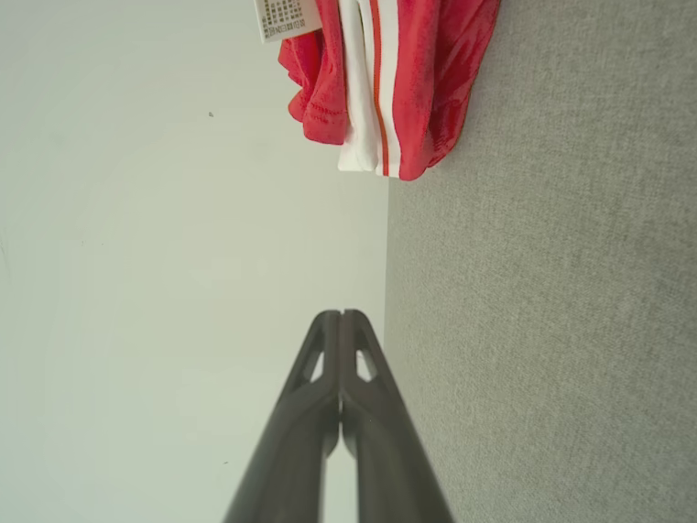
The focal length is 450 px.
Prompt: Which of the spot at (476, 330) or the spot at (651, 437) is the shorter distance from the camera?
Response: spot at (651, 437)

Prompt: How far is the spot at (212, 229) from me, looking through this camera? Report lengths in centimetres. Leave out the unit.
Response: 62.0

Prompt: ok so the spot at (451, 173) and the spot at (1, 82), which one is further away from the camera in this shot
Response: spot at (1, 82)

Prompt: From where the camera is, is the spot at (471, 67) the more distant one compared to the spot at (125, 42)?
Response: nope

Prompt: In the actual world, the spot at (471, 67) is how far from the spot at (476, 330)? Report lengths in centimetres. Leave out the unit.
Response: 13.0

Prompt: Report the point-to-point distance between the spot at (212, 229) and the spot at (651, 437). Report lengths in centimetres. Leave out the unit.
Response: 57.1

